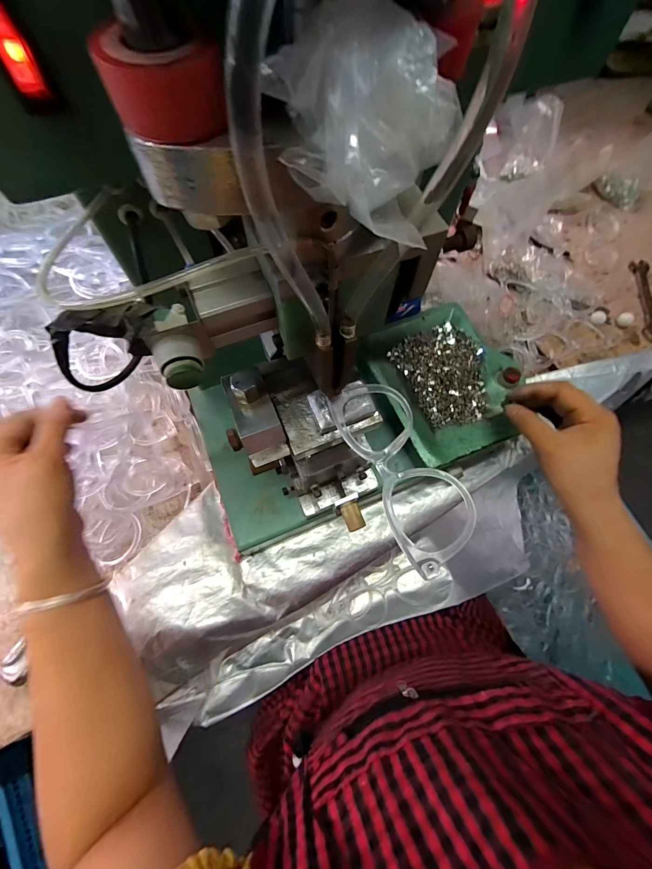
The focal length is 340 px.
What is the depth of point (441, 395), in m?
0.423
